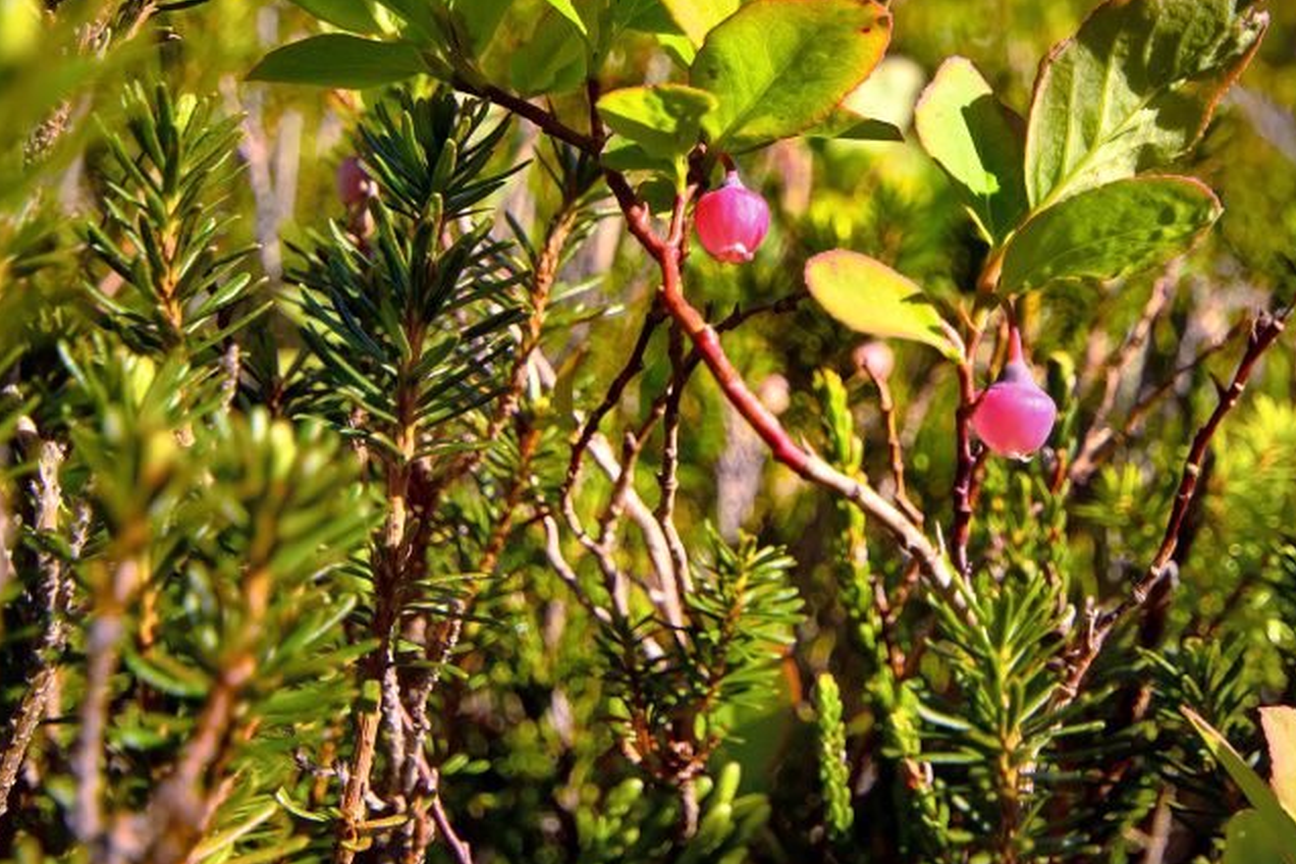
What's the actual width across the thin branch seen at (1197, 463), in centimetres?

0.2

